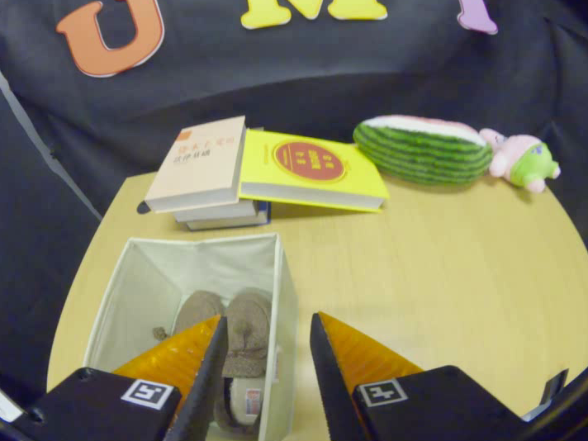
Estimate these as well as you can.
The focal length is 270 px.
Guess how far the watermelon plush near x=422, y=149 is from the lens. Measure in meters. 0.429 metres
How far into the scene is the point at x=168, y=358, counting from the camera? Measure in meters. 0.093 metres
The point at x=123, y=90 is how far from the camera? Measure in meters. 0.513 metres
